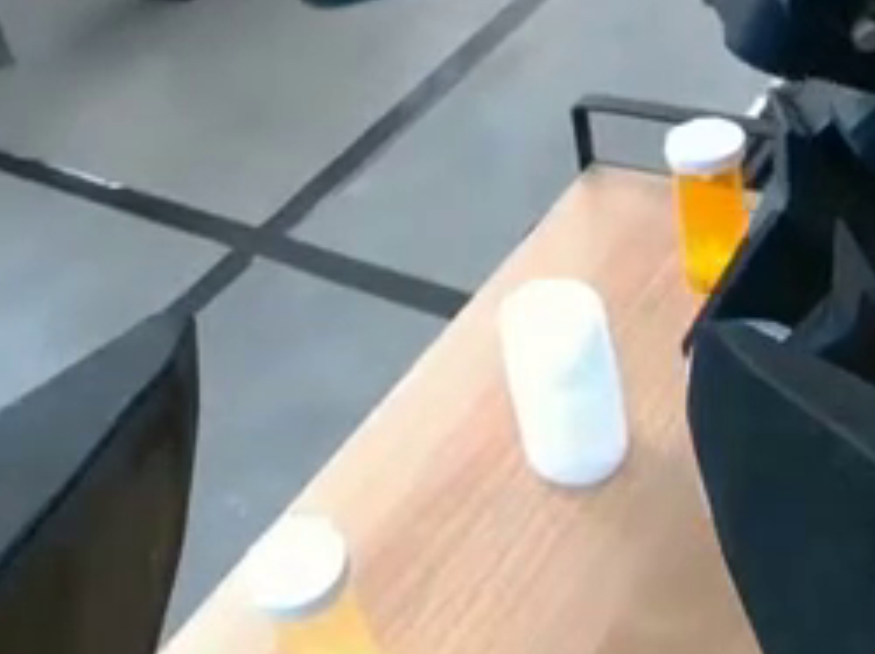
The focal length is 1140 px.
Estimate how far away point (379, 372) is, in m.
1.897
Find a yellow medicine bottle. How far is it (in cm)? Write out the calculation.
Position in the image: (299, 564)
Edges: (276, 642), (363, 614)
Span in pixels = sqrt((363 - 276)^2 + (642 - 614)^2) = 91 px
True span ≈ 2.3 cm
Depth = focal length * true span / span in pixels = 1140 * 2.3 / 91 = 28.8 cm
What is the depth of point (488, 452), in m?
0.381
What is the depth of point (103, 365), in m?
0.093
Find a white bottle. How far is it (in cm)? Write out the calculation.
Position in the image: (561, 375)
Edges: (513, 392), (616, 374)
Span in pixels = sqrt((616 - 513)^2 + (392 - 374)^2) = 105 px
True span ≈ 3.2 cm
Depth = focal length * true span / span in pixels = 1140 * 3.2 / 105 = 34.7 cm
